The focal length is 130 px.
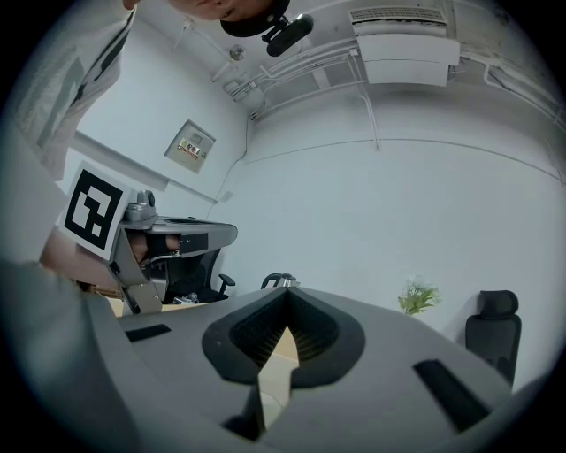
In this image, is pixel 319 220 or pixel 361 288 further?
pixel 319 220

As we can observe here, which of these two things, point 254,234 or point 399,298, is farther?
point 254,234

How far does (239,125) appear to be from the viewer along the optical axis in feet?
5.582

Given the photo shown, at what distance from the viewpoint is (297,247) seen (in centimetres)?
99.2

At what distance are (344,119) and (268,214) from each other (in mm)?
1248

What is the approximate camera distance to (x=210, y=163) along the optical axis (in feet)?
4.882

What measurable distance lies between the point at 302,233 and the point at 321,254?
0.725 feet

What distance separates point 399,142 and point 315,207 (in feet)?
2.875

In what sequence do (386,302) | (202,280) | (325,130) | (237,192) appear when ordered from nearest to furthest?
1. (386,302)
2. (202,280)
3. (325,130)
4. (237,192)

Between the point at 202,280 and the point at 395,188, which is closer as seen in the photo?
the point at 395,188

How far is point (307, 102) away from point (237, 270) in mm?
2281

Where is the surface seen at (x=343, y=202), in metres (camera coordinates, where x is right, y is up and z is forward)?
(0.423, 0.153, 0.905)

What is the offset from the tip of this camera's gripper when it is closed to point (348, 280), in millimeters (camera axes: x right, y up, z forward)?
(399, -297, 639)

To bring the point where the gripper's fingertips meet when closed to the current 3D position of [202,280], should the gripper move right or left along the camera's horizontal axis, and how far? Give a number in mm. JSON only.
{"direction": "left", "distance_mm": 725}

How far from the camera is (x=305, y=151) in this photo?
4.038 ft

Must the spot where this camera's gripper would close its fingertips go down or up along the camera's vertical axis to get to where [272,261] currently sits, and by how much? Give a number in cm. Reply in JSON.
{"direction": "down", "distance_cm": 25.9}

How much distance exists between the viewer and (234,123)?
1635 mm

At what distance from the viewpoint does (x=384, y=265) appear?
65.9cm

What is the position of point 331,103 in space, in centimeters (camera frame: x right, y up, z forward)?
(55.6, 142.6, 122.9)

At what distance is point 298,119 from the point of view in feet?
4.687

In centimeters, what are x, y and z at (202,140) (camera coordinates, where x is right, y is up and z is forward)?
(-101.1, 103.3, 134.8)

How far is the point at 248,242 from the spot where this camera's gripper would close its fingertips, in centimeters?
121.7

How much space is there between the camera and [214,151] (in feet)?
4.930

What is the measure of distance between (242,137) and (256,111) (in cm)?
48.4

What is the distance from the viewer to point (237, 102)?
1564 mm

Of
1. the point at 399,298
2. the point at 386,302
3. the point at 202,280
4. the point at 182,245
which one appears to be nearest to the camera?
the point at 182,245

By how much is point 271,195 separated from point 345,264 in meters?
0.899
